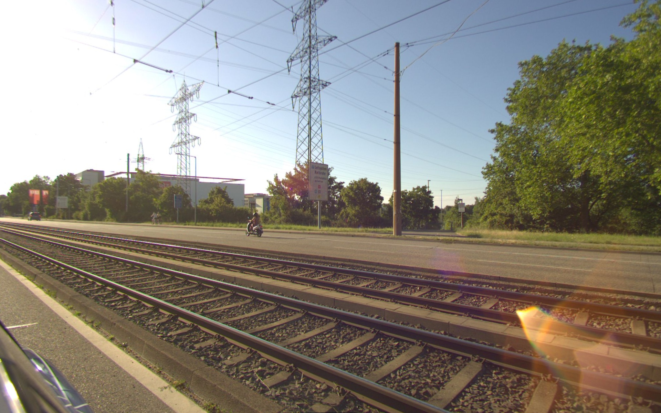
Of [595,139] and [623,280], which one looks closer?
[623,280]

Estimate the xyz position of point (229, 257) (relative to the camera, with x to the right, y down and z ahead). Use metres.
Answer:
(-3.45, 1.83, 12.32)

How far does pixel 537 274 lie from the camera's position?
8085 mm

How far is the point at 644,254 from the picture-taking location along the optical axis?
13.0 metres

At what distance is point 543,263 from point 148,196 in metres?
59.9

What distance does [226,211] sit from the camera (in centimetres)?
4477

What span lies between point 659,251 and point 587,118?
26.1 ft

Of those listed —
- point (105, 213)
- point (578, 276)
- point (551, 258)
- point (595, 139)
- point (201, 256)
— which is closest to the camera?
point (578, 276)

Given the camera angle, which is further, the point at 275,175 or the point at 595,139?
the point at 275,175

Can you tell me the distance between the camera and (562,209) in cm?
3087

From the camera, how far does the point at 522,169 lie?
31241 mm

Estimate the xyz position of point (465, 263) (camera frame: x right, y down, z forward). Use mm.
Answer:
(4037, 1638, 9915)

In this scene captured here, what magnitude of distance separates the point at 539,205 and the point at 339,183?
23.2 m

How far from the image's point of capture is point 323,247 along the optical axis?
14946 mm

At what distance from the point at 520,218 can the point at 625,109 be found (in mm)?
17657

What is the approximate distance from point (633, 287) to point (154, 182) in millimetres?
64471

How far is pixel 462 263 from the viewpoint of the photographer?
9924 mm

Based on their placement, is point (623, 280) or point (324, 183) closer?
point (623, 280)

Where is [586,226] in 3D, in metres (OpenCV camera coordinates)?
(22.96, 1.82, 30.24)

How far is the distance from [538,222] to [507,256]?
23.9 m

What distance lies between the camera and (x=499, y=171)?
33367mm

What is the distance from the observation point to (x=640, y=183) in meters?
24.5

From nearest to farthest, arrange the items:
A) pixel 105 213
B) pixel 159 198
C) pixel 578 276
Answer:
pixel 578 276, pixel 159 198, pixel 105 213
